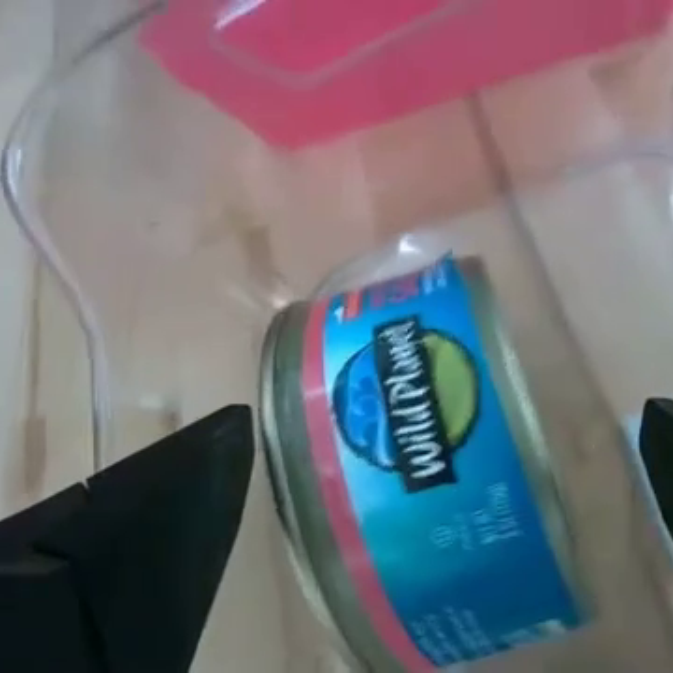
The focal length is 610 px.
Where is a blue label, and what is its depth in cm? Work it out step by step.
Pixel: (464, 561)
Endpoints: (350, 498), (514, 441)
Span in the image = sqrt((514 - 350)^2 + (498 - 441)^2) = 174 px
Real span: about 3.0 cm
Distance from the camera = focal length * real span / span in the image = 610 * 3.0 / 174 = 10.5 cm
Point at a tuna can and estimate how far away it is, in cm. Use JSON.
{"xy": [417, 492], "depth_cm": 10.4}
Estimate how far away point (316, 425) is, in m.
0.112
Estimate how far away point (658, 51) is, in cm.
20.3
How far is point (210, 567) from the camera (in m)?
0.088
